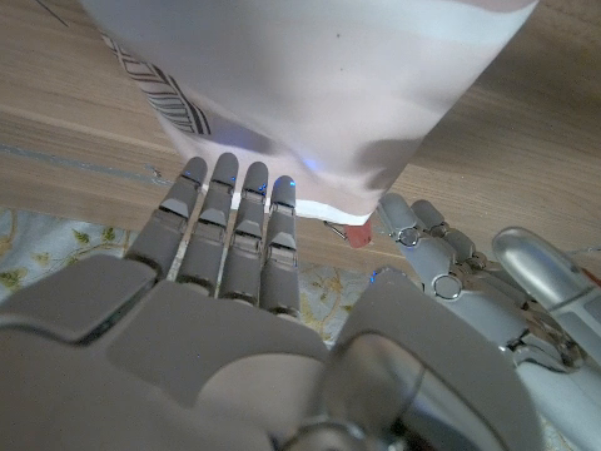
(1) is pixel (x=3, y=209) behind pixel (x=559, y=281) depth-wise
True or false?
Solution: True
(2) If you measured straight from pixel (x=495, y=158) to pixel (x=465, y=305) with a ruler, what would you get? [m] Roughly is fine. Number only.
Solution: 0.16
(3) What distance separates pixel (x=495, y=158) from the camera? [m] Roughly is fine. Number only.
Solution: 0.27
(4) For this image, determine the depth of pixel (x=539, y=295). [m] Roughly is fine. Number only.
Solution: 0.13
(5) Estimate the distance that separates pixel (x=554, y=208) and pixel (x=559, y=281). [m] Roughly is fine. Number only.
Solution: 0.29
